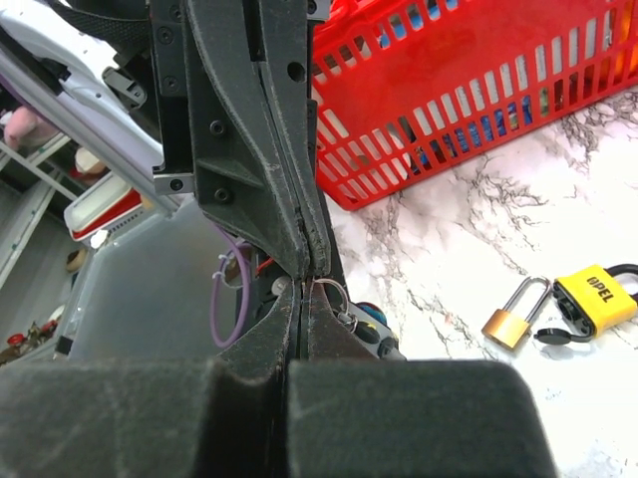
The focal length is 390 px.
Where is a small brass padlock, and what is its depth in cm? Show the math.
Position in the image: (505, 328)
Endpoints: (508, 300), (532, 319)
Size in pixels = sqrt((532 - 508)^2 + (319 - 300)^2) = 31 px
True size ≈ 2.5 cm
Distance = focal length * true size / size in pixels = 390 * 2.5 / 31 = 31.5 cm
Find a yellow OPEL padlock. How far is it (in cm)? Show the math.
Position in the image: (594, 303)
Endpoints: (585, 269), (587, 341)
Size in pixels = sqrt((587 - 585)^2 + (341 - 269)^2) = 72 px
True size ≈ 5.5 cm
Distance = focal length * true size / size in pixels = 390 * 5.5 / 72 = 29.8 cm
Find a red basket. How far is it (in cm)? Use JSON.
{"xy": [424, 84], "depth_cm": 38.2}
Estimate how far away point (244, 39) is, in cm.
14.5
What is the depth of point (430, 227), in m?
0.45
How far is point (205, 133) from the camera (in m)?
0.17
